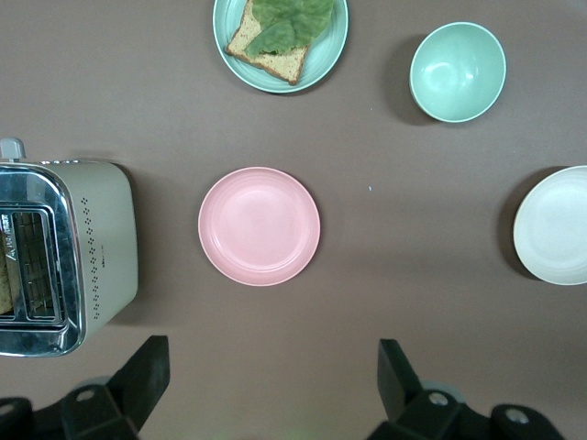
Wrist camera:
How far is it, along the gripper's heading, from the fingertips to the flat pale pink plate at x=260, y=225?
about 44 centimeters
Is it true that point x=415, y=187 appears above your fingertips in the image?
yes
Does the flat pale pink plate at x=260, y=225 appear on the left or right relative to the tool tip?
left
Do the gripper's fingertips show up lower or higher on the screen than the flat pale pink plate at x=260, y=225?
lower
